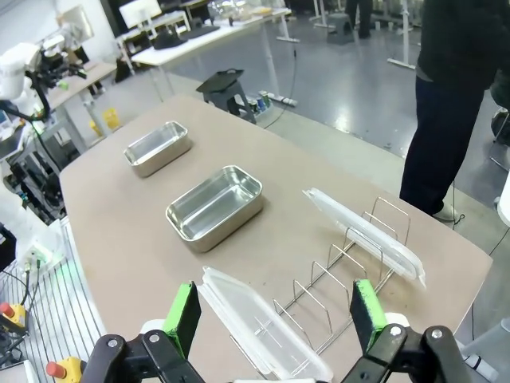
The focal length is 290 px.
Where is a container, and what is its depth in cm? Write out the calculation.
Pixel: (204, 215)
Endpoints: (179, 234), (255, 178)
Size in pixels = √((255 − 179)² + (234 − 178)²) = 94 px
Physical size ≈ 19.4 cm
Distance from the camera = focal length × physical size ÷ size in pixels = 290 × 19.4 ÷ 94 = 59.9 cm
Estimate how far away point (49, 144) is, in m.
2.179
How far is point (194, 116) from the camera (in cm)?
94.1
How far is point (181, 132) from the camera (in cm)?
81.6
